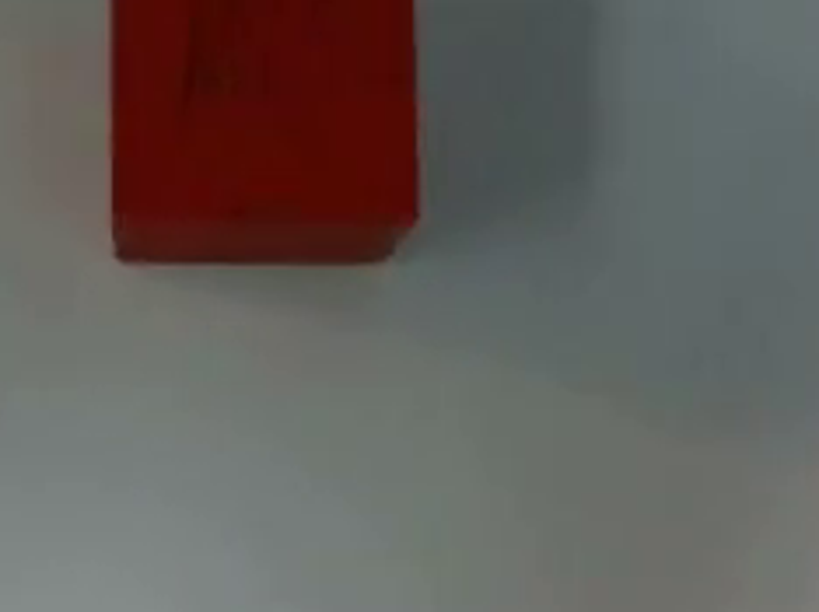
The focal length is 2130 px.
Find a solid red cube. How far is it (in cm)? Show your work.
Pixel: (260, 29)
Opposite edges: (113, 89), (414, 89)
Size in pixels = 414 - 113 = 301 px
Actual size ~ 4.7 cm
Distance = focal length * actual size / size in pixels = 2130 * 4.7 / 301 = 33.3 cm
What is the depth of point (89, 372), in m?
0.377
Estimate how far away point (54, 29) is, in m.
0.387
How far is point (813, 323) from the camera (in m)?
0.376
